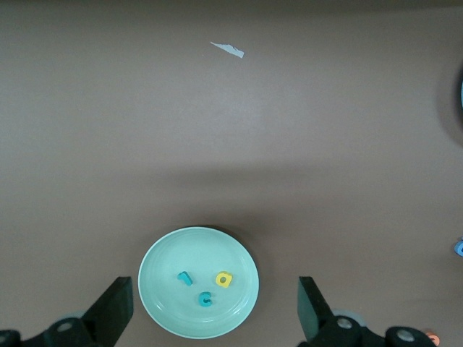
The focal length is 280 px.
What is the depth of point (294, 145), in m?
0.451
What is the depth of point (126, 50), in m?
0.431
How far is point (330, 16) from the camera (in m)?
0.423
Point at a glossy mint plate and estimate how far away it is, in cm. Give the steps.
Location: (200, 307)
Edges: (138, 283), (258, 283)
Size in the image = 258 - 138 = 120 px
Actual size ~ 19.7 cm
Depth = focal length * actual size / size in the image = 280 * 19.7 / 120 = 46.0 cm
